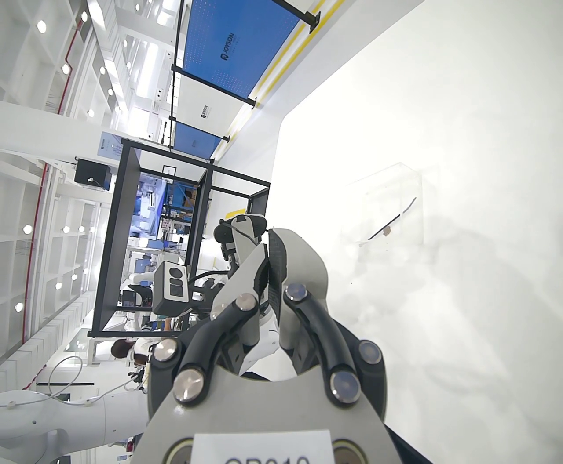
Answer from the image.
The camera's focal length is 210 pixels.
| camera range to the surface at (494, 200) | 19.7 cm |
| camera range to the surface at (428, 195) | 25.7 cm |
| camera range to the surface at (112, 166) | 398.7 cm |
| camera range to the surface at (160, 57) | 396.6 cm |
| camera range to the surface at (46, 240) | 323.2 cm |
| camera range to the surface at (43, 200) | 303.4 cm |
